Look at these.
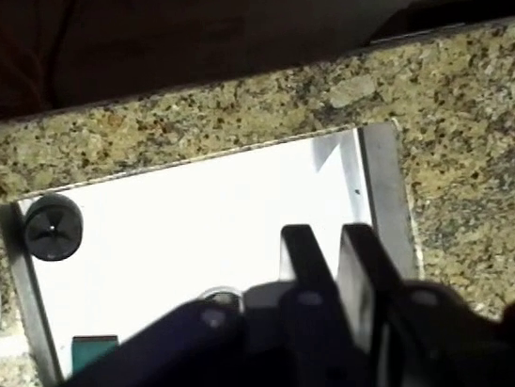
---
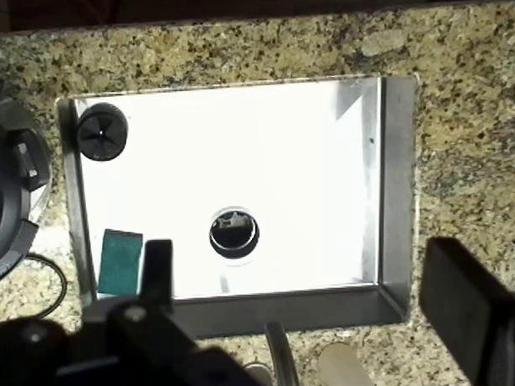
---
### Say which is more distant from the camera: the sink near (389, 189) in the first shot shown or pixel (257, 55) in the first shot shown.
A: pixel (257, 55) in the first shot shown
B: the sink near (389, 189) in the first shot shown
A: pixel (257, 55) in the first shot shown

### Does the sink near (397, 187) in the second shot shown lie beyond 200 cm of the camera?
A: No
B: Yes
A: No

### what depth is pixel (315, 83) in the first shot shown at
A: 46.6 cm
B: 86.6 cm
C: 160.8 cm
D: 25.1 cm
B: 86.6 cm

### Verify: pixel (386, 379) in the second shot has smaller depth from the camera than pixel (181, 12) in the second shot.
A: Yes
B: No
A: Yes

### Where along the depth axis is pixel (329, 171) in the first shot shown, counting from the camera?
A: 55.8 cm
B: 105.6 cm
B: 105.6 cm

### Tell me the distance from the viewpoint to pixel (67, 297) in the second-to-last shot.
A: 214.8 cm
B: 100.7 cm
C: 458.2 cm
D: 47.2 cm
B: 100.7 cm

